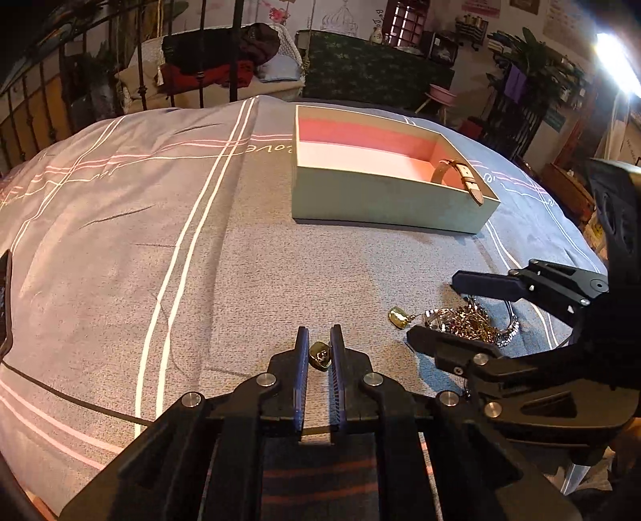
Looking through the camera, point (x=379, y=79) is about 1972 mm away.
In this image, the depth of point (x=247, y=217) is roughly 189 mm.
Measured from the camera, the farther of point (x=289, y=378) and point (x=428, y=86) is point (x=428, y=86).
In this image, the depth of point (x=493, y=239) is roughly 226 mm.
